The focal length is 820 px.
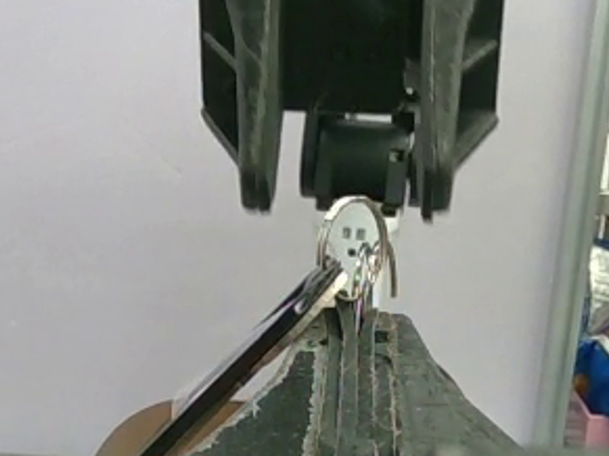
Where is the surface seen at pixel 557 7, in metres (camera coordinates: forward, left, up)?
(0.822, -0.260, 0.227)

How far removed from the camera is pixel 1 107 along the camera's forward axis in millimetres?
855

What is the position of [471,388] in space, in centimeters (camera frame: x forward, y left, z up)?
(90.7, -18.8, -17.9)

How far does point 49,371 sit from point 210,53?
74.3 centimetres

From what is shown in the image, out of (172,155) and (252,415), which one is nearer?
(252,415)

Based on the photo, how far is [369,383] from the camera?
0.103 metres

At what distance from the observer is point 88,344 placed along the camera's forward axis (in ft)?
2.958

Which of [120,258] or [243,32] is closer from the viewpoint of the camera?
[243,32]

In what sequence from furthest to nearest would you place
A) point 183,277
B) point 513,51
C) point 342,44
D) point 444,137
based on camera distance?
point 183,277 > point 513,51 > point 342,44 > point 444,137

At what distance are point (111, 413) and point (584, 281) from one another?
0.533 m

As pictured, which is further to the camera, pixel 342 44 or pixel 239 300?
pixel 239 300

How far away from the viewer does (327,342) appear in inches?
4.78

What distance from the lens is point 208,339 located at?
35.39 inches

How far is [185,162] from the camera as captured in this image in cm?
86.2

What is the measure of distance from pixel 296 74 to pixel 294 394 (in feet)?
0.546

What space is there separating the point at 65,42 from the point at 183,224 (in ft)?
0.705

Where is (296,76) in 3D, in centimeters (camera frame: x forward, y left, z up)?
(25.2, 0.2, 4.6)

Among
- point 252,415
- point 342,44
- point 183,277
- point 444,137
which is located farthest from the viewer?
point 183,277

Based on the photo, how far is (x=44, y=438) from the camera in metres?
0.922

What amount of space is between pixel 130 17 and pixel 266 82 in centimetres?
68.7

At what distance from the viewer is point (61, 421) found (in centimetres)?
91.8

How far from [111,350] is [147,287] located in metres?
0.080

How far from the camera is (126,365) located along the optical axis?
0.905 metres
